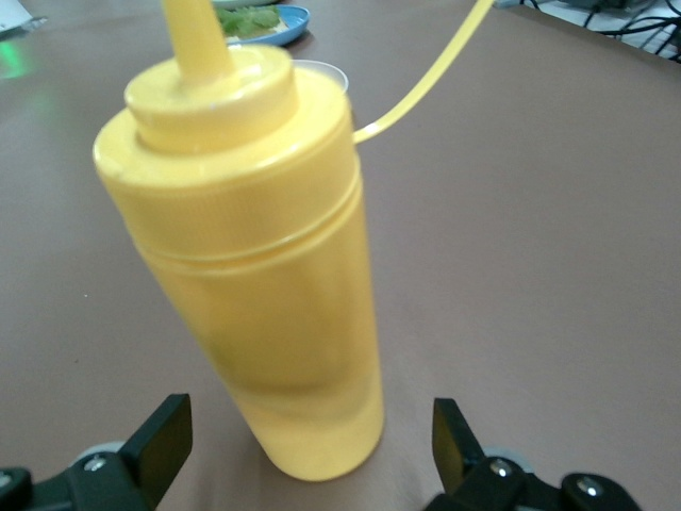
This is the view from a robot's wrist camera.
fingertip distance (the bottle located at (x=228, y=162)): 11.5cm
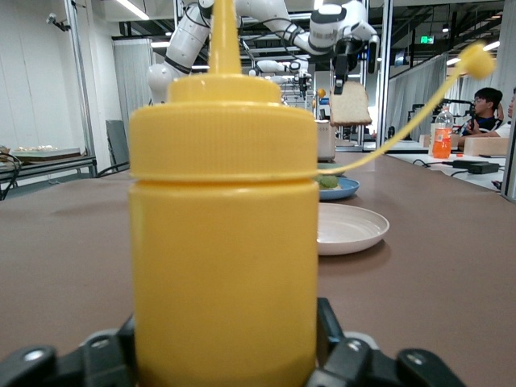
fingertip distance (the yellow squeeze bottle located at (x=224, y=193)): 10.1cm
